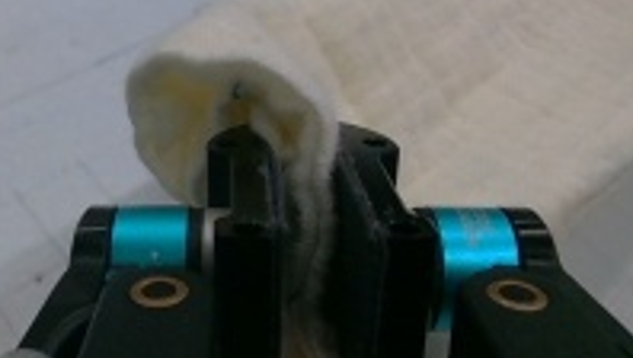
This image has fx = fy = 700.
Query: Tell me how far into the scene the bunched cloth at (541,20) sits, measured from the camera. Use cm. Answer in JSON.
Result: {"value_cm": 17.5}
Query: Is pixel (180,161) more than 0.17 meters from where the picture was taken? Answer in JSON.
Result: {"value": false}
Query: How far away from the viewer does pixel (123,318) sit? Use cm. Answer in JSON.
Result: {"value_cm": 6.5}
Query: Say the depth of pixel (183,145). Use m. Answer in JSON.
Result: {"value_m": 0.123}
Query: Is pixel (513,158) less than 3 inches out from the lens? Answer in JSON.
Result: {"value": false}
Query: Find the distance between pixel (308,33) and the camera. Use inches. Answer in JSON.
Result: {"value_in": 5.5}
